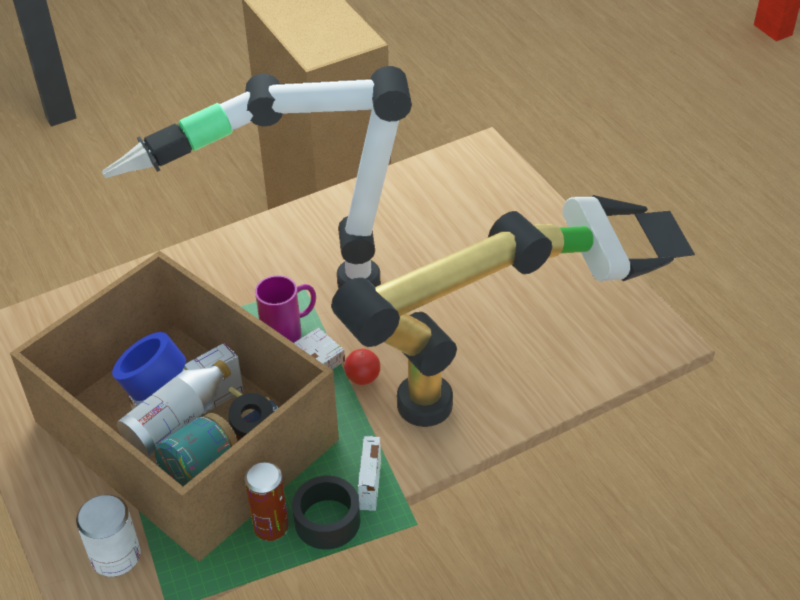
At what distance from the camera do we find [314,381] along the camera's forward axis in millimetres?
1820

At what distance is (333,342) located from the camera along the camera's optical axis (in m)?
2.062

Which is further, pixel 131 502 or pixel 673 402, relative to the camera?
pixel 673 402

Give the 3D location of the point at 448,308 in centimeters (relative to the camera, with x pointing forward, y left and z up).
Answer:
(215.4, -8.6, -1.5)

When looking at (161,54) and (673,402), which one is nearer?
(673,402)

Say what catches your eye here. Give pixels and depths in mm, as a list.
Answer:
- box [369,473]: 1830 mm
- bottle [172,407]: 1793 mm

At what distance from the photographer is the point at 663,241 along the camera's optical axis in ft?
6.886

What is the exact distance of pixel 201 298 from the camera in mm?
1988

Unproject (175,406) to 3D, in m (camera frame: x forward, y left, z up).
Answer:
(1.795, 0.331, -0.157)

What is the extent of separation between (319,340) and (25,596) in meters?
1.235

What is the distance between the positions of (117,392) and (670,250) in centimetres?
96.7

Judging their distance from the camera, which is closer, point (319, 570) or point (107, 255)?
point (319, 570)

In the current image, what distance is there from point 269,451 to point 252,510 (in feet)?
0.294

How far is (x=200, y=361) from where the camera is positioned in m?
1.954

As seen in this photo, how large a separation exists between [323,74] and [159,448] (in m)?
1.454

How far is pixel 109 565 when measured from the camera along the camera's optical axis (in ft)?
5.781

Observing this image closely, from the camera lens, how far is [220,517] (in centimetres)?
178.9

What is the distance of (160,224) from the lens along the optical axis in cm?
372.0
